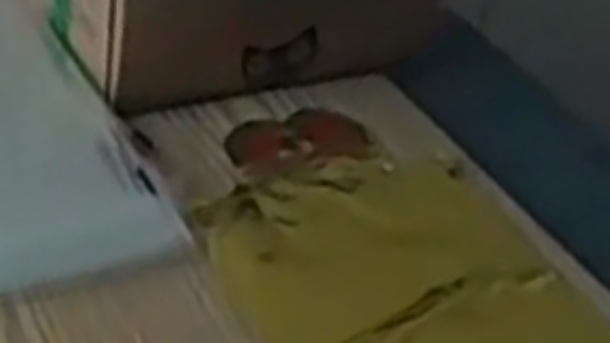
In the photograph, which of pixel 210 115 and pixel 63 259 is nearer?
pixel 63 259

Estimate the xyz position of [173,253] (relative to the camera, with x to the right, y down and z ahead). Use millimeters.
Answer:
(-54, 34, 602)

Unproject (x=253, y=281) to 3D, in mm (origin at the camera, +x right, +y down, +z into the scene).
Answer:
(-21, 45, 608)

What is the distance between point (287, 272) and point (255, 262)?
1.4cm

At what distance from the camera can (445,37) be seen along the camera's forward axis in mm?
856

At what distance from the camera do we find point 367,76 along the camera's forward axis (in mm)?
753

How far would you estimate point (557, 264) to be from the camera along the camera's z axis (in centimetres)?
66.1

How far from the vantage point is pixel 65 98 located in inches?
26.30

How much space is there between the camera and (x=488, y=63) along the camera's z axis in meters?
0.856

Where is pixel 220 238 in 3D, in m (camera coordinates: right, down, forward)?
(-0.036, 0.028, 0.623)

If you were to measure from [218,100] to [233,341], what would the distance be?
169mm

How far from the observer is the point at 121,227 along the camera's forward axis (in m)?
0.605

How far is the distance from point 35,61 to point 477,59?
0.278 m

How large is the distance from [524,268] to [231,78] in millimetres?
169

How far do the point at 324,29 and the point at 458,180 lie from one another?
10.3cm

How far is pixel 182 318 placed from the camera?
1.902 ft

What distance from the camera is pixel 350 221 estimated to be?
64.1 cm

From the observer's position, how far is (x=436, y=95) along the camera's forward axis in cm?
86.5

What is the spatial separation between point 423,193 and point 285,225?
0.071 meters

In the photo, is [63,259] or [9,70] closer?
[63,259]
